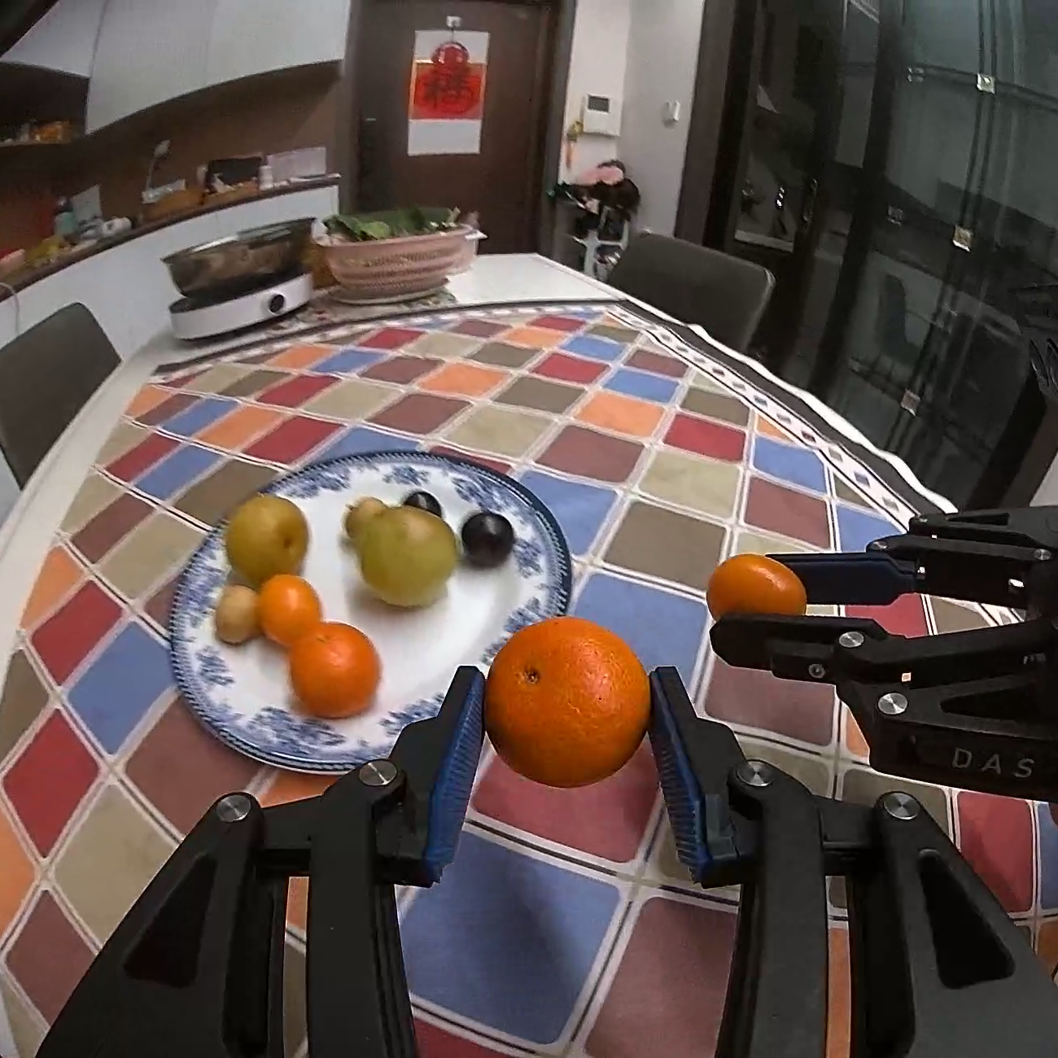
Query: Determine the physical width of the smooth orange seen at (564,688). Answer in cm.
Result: Approx. 3.6 cm
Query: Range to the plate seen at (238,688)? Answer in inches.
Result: Approx. 7.2 in
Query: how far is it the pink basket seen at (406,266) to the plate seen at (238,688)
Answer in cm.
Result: Approx. 63.2 cm
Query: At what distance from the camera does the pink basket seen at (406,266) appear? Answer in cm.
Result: Approx. 60.1 cm
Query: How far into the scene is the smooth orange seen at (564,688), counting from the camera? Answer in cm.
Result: Approx. 10.0 cm
